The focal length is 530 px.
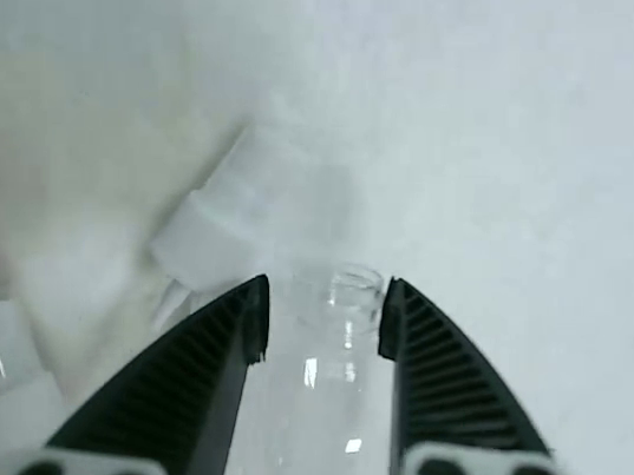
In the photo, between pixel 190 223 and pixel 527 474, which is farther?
pixel 190 223

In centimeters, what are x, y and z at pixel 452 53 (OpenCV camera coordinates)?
(3.5, -4.7, 13.8)

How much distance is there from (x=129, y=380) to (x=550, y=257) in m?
0.118

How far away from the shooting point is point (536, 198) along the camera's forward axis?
0.149 m

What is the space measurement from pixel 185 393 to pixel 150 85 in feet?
0.270

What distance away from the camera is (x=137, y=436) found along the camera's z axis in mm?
85

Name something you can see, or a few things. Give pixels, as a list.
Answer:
- table [505,99]

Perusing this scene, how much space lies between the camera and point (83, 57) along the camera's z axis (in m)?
0.135

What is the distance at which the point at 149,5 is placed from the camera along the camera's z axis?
0.433ft

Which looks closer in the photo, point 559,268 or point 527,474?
point 527,474

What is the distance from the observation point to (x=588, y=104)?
143 millimetres

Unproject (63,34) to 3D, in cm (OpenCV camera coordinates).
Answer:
(-6.4, -5.1, 13.3)

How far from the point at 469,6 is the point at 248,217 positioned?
78 millimetres

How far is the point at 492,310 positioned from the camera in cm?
15.5

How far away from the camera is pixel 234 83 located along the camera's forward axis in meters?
0.138

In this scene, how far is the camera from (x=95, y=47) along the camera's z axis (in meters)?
0.134

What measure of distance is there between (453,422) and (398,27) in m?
0.097

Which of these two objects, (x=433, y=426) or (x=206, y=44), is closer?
(x=433, y=426)
